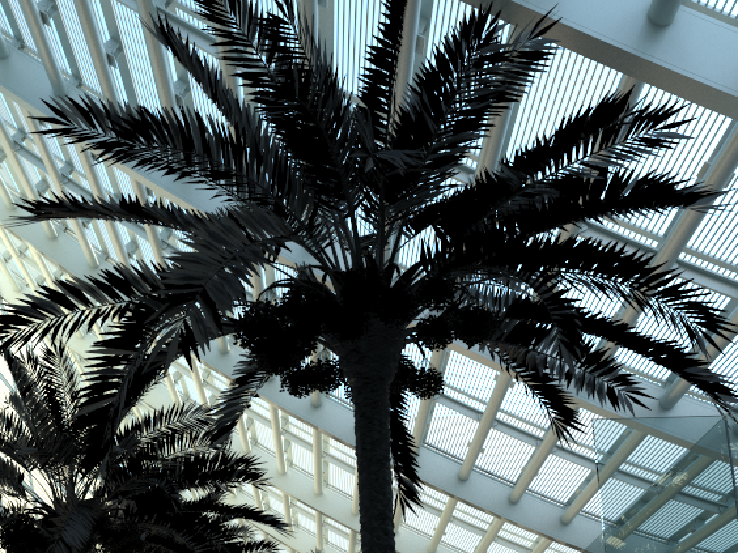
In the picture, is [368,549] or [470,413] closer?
[368,549]

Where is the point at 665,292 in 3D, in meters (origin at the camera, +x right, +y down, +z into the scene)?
(2.02, 0.11, 7.85)

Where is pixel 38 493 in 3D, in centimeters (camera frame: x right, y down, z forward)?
(-740, 484, 2520)

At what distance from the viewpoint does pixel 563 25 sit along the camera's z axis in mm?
8517

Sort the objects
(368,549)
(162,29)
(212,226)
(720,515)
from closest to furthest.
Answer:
(720,515) → (212,226) → (368,549) → (162,29)

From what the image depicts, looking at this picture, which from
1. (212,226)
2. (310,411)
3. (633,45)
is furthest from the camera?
(310,411)

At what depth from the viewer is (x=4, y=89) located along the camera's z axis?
15.3 meters

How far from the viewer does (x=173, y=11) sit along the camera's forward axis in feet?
41.2

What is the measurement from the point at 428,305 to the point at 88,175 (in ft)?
34.5

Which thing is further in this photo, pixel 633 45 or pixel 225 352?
pixel 225 352

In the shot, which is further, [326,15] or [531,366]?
[326,15]

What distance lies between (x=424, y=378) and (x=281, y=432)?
14.9 meters

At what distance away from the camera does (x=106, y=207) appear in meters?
7.99

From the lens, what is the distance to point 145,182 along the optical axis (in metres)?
14.9

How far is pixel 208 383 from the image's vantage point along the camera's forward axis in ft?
76.8

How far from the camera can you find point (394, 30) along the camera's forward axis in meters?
7.91

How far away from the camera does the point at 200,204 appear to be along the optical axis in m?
14.7

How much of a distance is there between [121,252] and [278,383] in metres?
3.48

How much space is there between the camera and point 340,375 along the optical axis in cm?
858

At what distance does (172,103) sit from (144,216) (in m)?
5.74

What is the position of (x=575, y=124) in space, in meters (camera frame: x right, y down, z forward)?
(1.24, -0.89, 7.07)

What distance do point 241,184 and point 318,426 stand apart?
12.8m

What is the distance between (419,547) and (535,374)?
16501 mm
